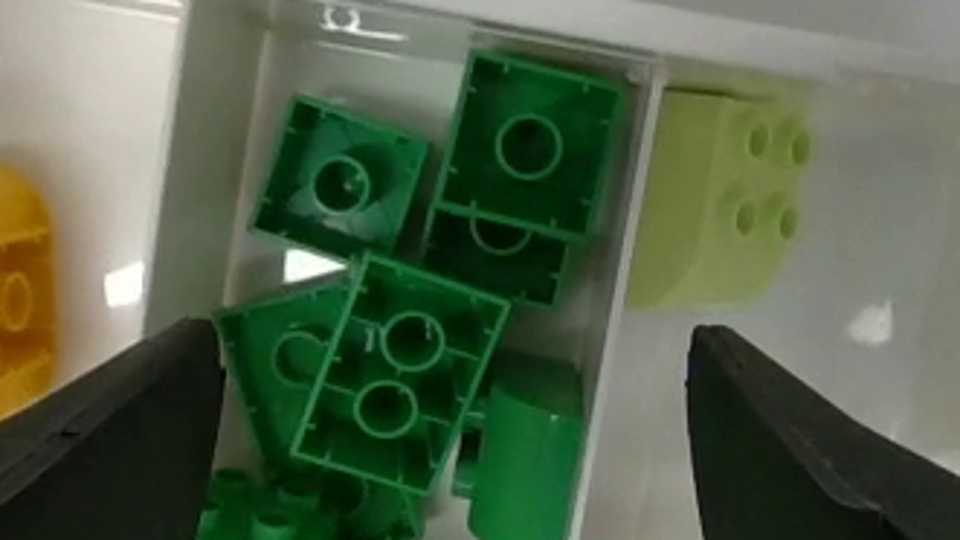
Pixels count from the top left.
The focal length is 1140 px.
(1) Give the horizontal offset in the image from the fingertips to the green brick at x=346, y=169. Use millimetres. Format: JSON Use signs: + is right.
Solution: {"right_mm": -27}
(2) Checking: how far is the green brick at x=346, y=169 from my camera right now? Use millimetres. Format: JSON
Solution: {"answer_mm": 250}
